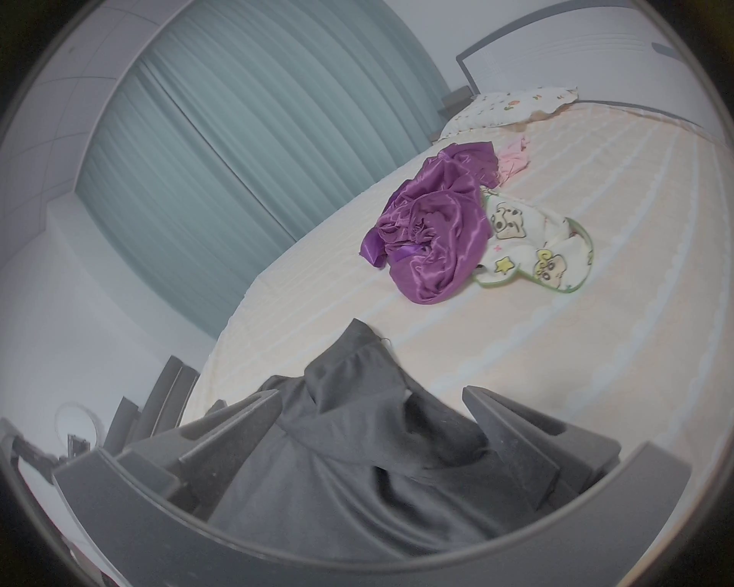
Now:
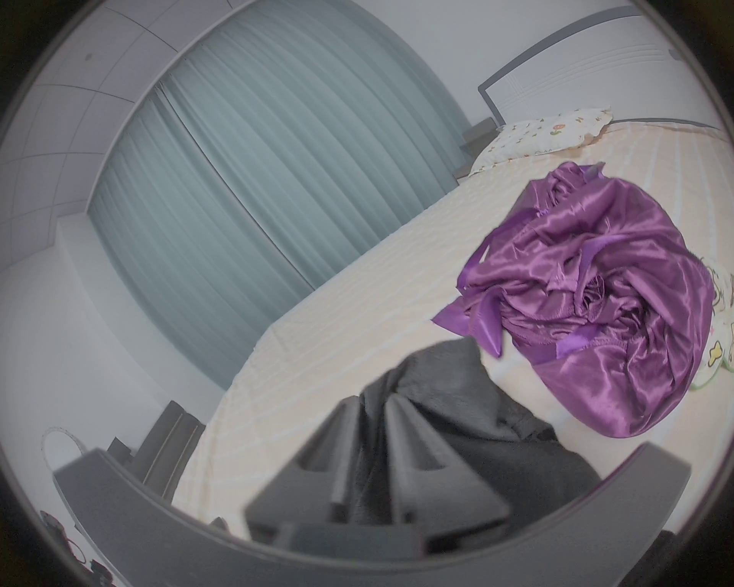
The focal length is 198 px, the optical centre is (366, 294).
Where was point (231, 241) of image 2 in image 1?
[219, 202]
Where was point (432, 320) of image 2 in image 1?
[359, 252]
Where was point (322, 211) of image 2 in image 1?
[302, 171]
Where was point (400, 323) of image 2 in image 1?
[343, 257]
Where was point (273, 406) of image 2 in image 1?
[260, 321]
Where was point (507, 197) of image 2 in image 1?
hidden
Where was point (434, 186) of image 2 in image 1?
[409, 148]
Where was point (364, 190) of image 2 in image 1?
[341, 151]
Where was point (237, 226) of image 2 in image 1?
[224, 187]
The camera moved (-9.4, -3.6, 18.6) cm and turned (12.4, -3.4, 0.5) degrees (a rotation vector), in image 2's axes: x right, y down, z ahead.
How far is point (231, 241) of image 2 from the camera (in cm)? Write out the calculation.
Match in image 1: (219, 202)
Lens distortion: too large to triangulate
Estimated depth: about 127.1 cm
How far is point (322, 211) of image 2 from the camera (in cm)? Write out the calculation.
Match in image 1: (302, 171)
Lens distortion: too large to triangulate
Estimated depth: about 127.1 cm
